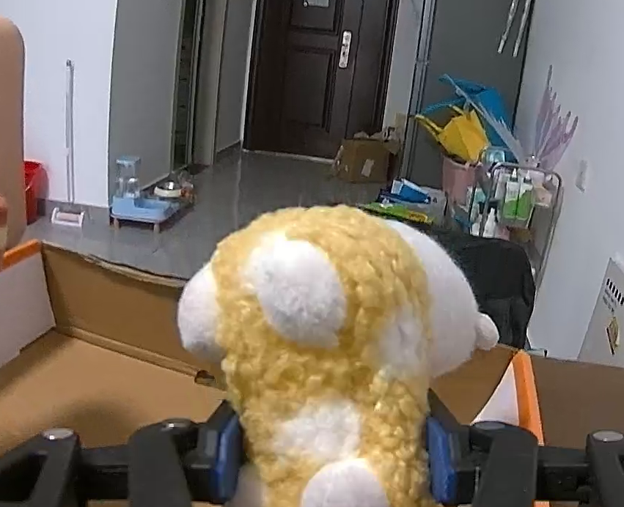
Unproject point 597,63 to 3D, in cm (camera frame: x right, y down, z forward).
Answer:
(87.4, -59.6, 144.7)

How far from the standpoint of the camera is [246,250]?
11.6cm

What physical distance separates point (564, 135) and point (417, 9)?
9.335ft

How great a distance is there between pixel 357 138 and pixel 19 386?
400.0 cm

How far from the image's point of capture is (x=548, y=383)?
0.374m

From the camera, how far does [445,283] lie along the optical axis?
0.408ft

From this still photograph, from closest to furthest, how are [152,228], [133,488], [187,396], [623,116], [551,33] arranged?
1. [133,488]
2. [187,396]
3. [623,116]
4. [551,33]
5. [152,228]

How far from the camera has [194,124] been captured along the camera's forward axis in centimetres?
367.0

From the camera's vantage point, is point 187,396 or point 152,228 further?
point 152,228

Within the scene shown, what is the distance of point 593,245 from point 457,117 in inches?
46.13

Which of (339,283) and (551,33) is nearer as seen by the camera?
(339,283)

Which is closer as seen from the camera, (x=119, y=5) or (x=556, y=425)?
(x=556, y=425)

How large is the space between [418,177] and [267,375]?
2845mm

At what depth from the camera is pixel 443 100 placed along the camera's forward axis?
8.430 ft

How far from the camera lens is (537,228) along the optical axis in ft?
5.681

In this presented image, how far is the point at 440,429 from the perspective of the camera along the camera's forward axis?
10.4cm

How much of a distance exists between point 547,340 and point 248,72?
3617 mm

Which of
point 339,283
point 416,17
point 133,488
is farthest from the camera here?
point 416,17

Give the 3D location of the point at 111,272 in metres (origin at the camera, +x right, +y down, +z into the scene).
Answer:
(-0.130, 0.012, 0.339)

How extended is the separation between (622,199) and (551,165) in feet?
2.249

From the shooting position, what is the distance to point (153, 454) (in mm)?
86

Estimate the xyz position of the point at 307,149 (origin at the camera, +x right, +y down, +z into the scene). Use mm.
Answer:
(-41, -892, 4655)

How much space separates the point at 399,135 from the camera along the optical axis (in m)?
4.257
